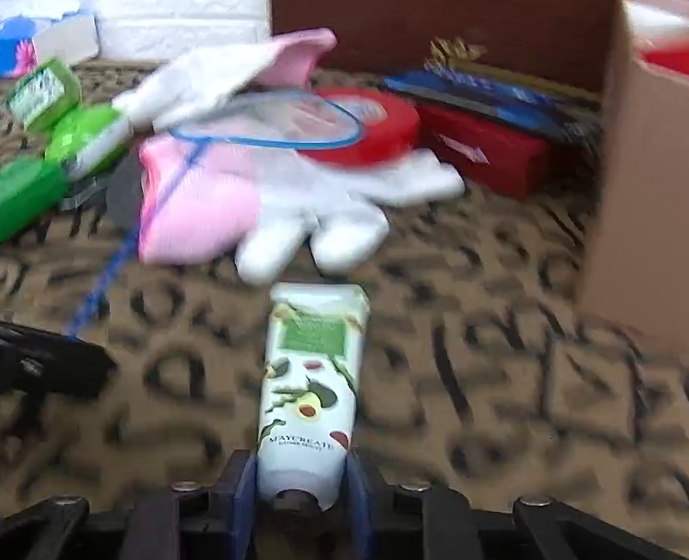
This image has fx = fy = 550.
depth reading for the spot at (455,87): 33.7 centimeters
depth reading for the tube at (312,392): 15.0 centimeters
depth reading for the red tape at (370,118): 30.0 centimeters
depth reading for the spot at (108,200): 27.3 centimeters
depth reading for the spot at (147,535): 7.3 centimeters
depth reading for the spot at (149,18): 55.4 centimeters
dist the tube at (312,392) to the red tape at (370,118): 19.4 centimeters
